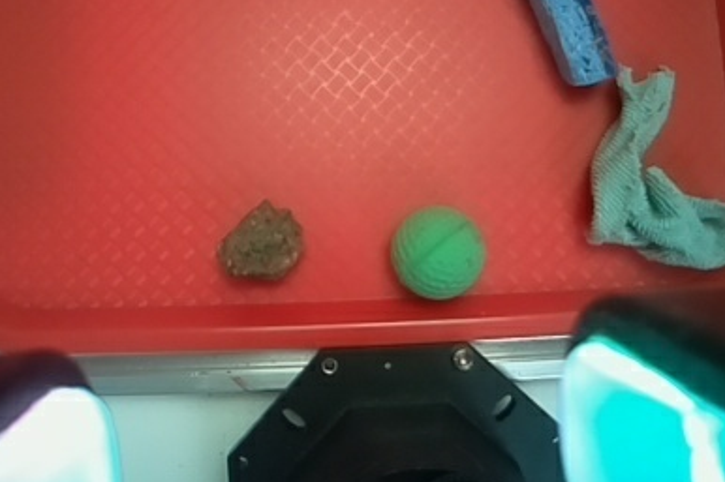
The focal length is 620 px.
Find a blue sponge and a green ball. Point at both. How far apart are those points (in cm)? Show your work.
Blue sponge: at (568, 14), depth ≈ 27.4 cm
Green ball: at (436, 252), depth ≈ 26.5 cm
Difference across the image ≈ 12.1 cm
Depth difference = 27.4 − 26.5 = 0.9 cm
Total distance = √(difference across the image² + depth difference²) = √(12.1² + 0.9²) = 12.1 cm
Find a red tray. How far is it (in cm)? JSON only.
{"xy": [153, 87], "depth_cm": 29.6}
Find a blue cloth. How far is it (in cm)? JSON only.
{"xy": [648, 182], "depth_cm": 28.1}
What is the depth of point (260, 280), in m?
0.291
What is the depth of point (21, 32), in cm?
29.7
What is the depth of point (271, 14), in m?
0.299
